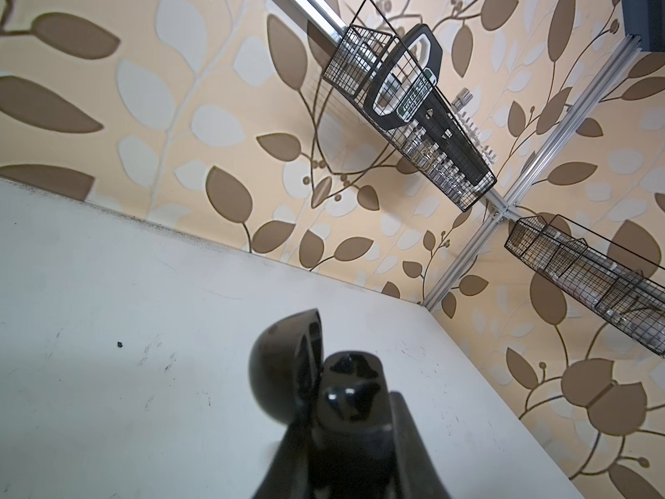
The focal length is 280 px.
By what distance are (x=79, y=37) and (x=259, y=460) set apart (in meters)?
0.528

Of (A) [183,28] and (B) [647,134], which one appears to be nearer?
(A) [183,28]

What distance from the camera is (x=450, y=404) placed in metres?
0.551

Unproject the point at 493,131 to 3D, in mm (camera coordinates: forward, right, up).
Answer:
(724, 441, 300)

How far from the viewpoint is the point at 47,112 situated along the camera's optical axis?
0.409 m

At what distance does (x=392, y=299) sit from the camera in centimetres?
85.1

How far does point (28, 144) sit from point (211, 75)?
263mm

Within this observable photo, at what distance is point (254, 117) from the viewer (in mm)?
500

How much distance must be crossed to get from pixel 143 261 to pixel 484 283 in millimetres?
919

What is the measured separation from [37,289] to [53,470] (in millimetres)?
178

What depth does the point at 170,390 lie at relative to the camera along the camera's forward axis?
293 millimetres

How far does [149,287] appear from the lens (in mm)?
384

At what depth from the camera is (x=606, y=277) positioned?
613 mm

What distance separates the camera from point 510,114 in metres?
0.717

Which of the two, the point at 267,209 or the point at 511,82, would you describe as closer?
the point at 267,209

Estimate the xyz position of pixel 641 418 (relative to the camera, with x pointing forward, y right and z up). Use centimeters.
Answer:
(55.4, 67.4, -34.3)

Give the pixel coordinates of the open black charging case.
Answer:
(282, 375)

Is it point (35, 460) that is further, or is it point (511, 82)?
point (511, 82)
